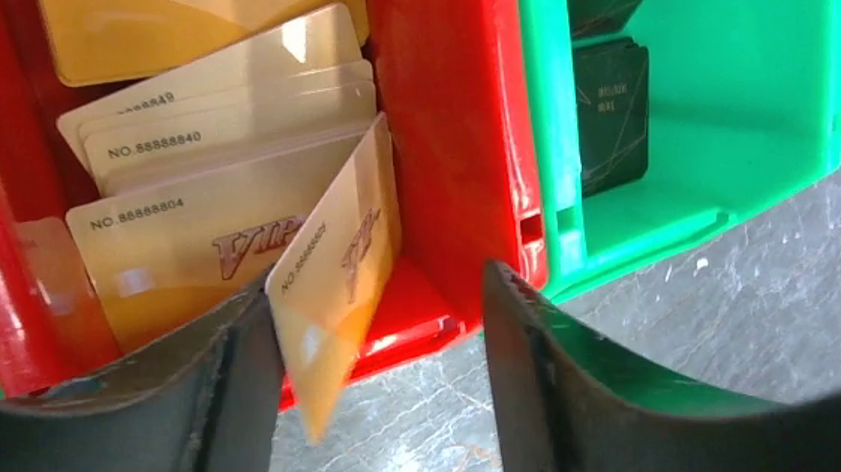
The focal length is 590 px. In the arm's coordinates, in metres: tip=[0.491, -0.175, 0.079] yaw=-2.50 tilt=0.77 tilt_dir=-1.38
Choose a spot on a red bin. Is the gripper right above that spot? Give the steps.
Red bin: at (444, 63)
Going straight down, the gripper lands at: (361, 257)
Offset right in the image: about 0.017 m
Offset up in the image: about 0.053 m
Image right, in the arm's axes = (cos(yaw), sin(yaw)) = (cos(-2.50), sin(-2.50)) = (-0.801, -0.598)
Image up, in the arm's axes = (-sin(yaw), cos(yaw)) = (0.598, -0.801)
Move = offset right * image right + offset up * image up = 0.017 * (-0.801, -0.598) + 0.053 * (0.598, -0.801) = (0.018, -0.053) m
Target = tip + move = (0.491, -0.175) + (0.018, -0.053) = (0.509, -0.228) m
Length of the move = sqrt(0.018^2 + (-0.053)^2) = 0.056 m
Lined up (within 0.02 m)? 0.056 >= 0.02, so no
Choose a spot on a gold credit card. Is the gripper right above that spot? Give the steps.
Gold credit card: at (338, 271)
Going straight down, the gripper lands at: (361, 257)
Offset right in the image: about -0.010 m
Offset up in the image: about 0.000 m
Image right, in the arm's axes = (cos(yaw), sin(yaw)) = (cos(-2.50), sin(-2.50)) = (-0.801, -0.598)
Image up, in the arm's axes = (-sin(yaw), cos(yaw)) = (0.598, -0.801)
Move = offset right * image right + offset up * image up = -0.010 * (-0.801, -0.598) + 0.000 * (0.598, -0.801) = (0.008, 0.006) m
Target = tip + move = (0.491, -0.175) + (0.008, 0.006) = (0.499, -0.169) m
Length of the move = sqrt(0.008^2 + 0.006^2) = 0.010 m
Lined up (within 0.02 m)? 0.010 < 0.02, so yes
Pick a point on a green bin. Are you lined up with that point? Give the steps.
Green bin: at (774, 63)
Going straight down, the gripper lands at: (361, 257)
Offset right in the image: about 0.141 m
Offset up in the image: about 0.055 m
Image right, in the arm's axes = (cos(yaw), sin(yaw)) = (cos(-2.50), sin(-2.50)) = (-0.801, -0.598)
Image up, in the arm's axes = (-sin(yaw), cos(yaw)) = (0.598, -0.801)
Move = offset right * image right + offset up * image up = 0.141 * (-0.801, -0.598) + 0.055 * (0.598, -0.801) = (-0.080, -0.128) m
Target = tip + move = (0.491, -0.175) + (-0.080, -0.128) = (0.411, -0.303) m
Length of the move = sqrt((-0.080)^2 + (-0.128)^2) = 0.151 m
Lined up (within 0.02 m)? 0.151 >= 0.02, so no
